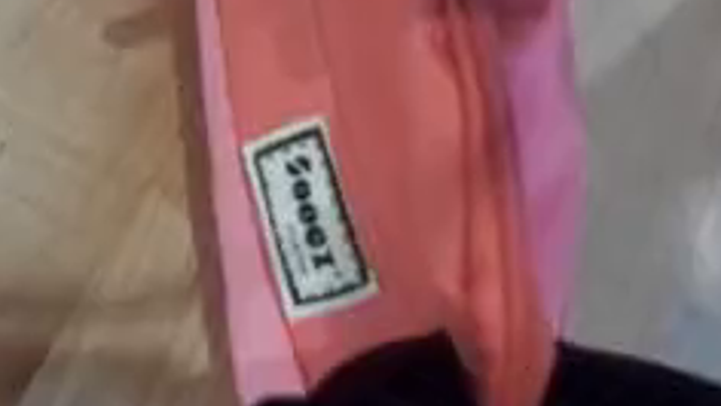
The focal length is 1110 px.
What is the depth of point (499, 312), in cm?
17.5
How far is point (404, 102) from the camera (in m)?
0.187
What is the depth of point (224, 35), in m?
0.208
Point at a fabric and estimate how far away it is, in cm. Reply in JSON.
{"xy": [371, 166], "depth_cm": 19.3}
